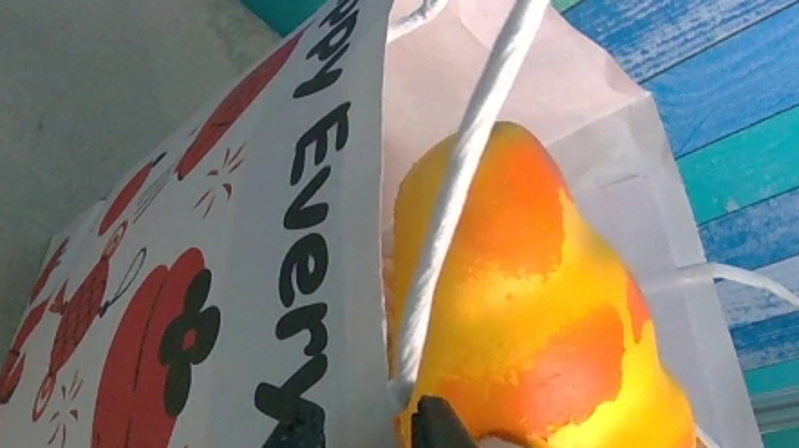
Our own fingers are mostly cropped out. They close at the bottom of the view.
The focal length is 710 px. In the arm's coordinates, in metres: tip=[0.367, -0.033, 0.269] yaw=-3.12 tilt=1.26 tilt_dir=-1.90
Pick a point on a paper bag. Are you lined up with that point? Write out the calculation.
Paper bag: pixel (208, 298)
Where the gripper would land, going straight down: (356, 440)
Offset right in the image ~ 0.004 m
Offset up in the image ~ 0.041 m
Image right, in the arm's axes = (cos(yaw), sin(yaw)) = (cos(-3.12), sin(-3.12)) = (-1.000, -0.022)
Image up, in the arm's axes = (-sin(yaw), cos(yaw)) = (0.022, -1.000)
Move = offset right * image right + offset up * image up = 0.004 * (-1.000, -0.022) + 0.041 * (0.022, -1.000) = (-0.003, -0.041) m
Goal = tip + move = (0.367, -0.033) + (-0.003, -0.041) = (0.364, -0.074) m
Length of the move = sqrt((-0.003)**2 + (-0.041)**2) = 0.041 m
Lined up (within 0.02 m)? 0.041 >= 0.02, so no
